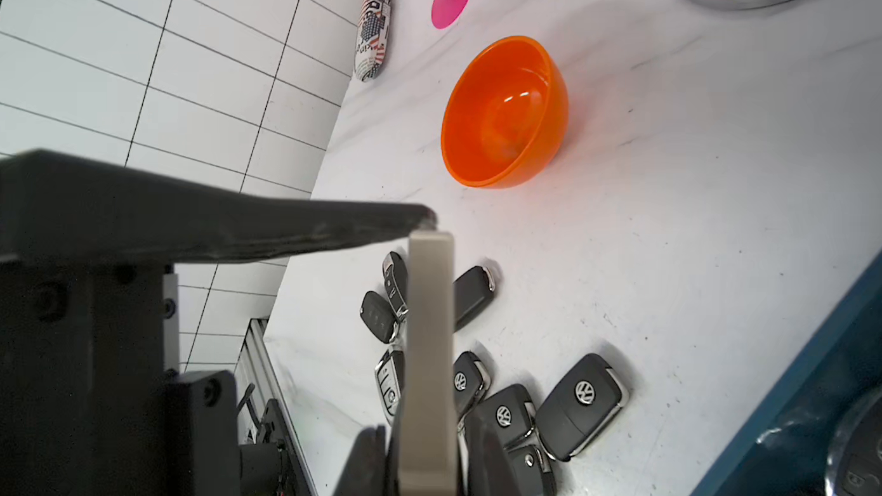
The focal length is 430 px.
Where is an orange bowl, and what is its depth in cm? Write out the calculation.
Pixel: (507, 109)
Endpoints: (504, 38), (504, 187)
Apparent size = 187 - 38 = 149 px
True size ≈ 11.4 cm
Depth = focal length * true size / apparent size = 430 * 11.4 / 149 = 32.9 cm
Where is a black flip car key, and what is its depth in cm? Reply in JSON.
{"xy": [376, 310], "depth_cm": 46.2}
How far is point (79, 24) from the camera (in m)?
0.580
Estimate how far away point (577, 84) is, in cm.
34.0
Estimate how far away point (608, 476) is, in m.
0.255
